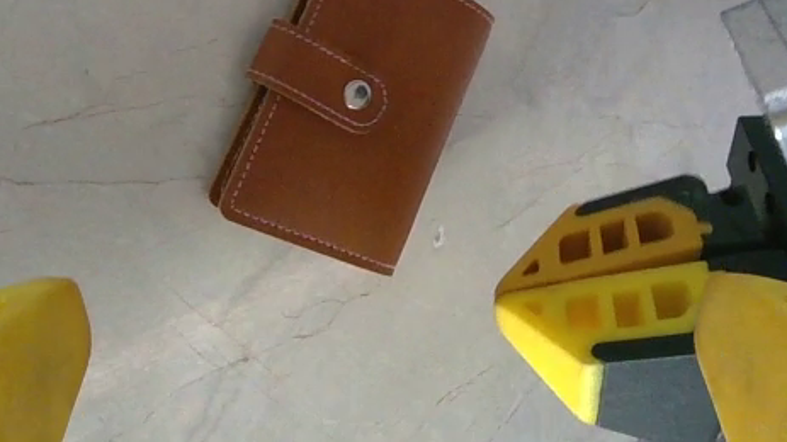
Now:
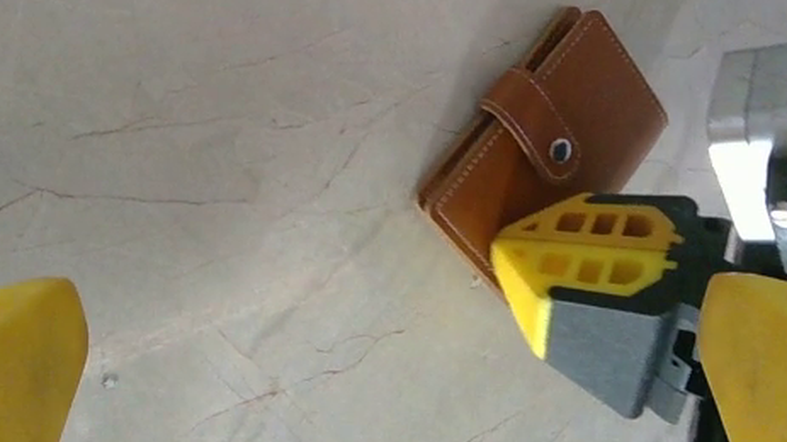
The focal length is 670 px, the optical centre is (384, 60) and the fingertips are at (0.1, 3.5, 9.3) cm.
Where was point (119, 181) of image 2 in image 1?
[75, 166]
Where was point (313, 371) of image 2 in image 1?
[283, 336]
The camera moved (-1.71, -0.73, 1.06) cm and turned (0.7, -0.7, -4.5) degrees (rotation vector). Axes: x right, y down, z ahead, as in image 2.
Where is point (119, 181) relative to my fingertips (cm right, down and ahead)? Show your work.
In image 1: (75, 166)
Lens distortion: small
Without the rotation = (75, 166) rotated by (-0.7, 0.7, 4.5) degrees = (77, 150)
Shift in x = 77 - 119 = -42 px
Pixels from centre = 77 - 384 = -307 px
Depth = (focal length * move right - pixels from centre * move ahead) / shift = (670 * (-1.71) - (-307) * 1.06) / (-42) = (-1145.7 - (-325.42)) / (-42) = -820.28 / (-42) = 19.5 cm
Right of the camera = (x - centre x) * depth / focal length = (119 - 384) * 19.5 / 670 = -7.7 cm
Down from the camera = (y - centre y) * depth / focal length = (181 - 60) * 19.5 / 670 = 3.5 cm
Offset = (right, down, depth) - fingertips = (-7.7, 3.5, 19.5) - (0.1, 3.5, 9.3) = (-7.8, 0.0, 10.2) cm
Between the fingers? no
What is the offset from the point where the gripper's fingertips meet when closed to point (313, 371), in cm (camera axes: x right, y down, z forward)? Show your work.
In image 1: (283, 336)
Lens distortion: small
Without the rotation = (283, 336) rotated by (-0.7, 0.7, 4.5) degrees = (269, 337)
Shift in x = 269 - 313 = -44 px
Pixels from centre = 269 - 384 = -115 px
Depth = (focal length * move right - pixels from centre * move ahead) / shift = (670 * (-1.71) - (-115) * 1.06) / (-44) = (-1145.7 - (-121.9)) / (-44) = -1023.8 / (-44) = 23.3 cm
Right of the camera = (x - centre x) * depth / focal length = (313 - 384) * 23.3 / 670 = -2.5 cm
Down from the camera = (y - centre y) * depth / focal length = (371 - 60) * 23.3 / 670 = 10.8 cm
Offset = (right, down, depth) - fingertips = (-2.5, 10.8, 23.3) - (0.1, 3.5, 9.3) = (-2.6, 7.3, 14.0) cm
Between the fingers? no
